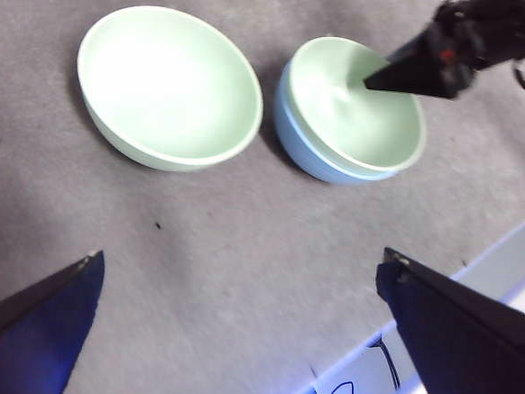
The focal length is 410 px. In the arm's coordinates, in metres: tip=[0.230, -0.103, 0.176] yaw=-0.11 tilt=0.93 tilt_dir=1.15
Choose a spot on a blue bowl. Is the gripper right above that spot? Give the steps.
Blue bowl: at (295, 142)
Spot straight below the gripper: (145, 339)
Offset right in the picture ≈ 0.101 m
Offset up in the picture ≈ 0.157 m
Picture right, in the arm's axes = (cos(yaw), sin(yaw)) = (cos(-0.11), sin(-0.11)) = (0.994, -0.110)
Picture up, in the arm's axes = (-sin(yaw), cos(yaw)) = (0.110, 0.994)
Move = offset right · picture right + offset up · picture up = 0.101 · (0.994, -0.110) + 0.157 · (0.110, 0.994) = (0.118, 0.145) m
New position = tip + move = (0.230, -0.103) + (0.118, 0.145) = (0.348, 0.042) m
Length of the move = √(0.118² + 0.145²) = 0.187 m
Lined up (within 0.02 m)? 0.187 ≥ 0.02, so no
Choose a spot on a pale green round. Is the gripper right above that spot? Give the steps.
Pale green round: at (173, 95)
Spot straight below the gripper: (145, 339)
Offset right in the picture ≈ 0.000 m
Offset up in the picture ≈ 0.197 m
Picture right, in the arm's axes = (cos(yaw), sin(yaw)) = (cos(-0.11), sin(-0.11)) = (0.994, -0.110)
Picture up, in the arm's axes = (-sin(yaw), cos(yaw)) = (0.110, 0.994)
Move = offset right · picture right + offset up · picture up = 0.000 · (0.994, -0.110) + 0.197 · (0.110, 0.994) = (0.022, 0.196) m
New position = tip + move = (0.230, -0.103) + (0.022, 0.196) = (0.252, 0.093) m
Length of the move = √(0.022² + 0.196²) = 0.197 m
Lined up (within 0.02 m)? 0.197 ≥ 0.02, so no
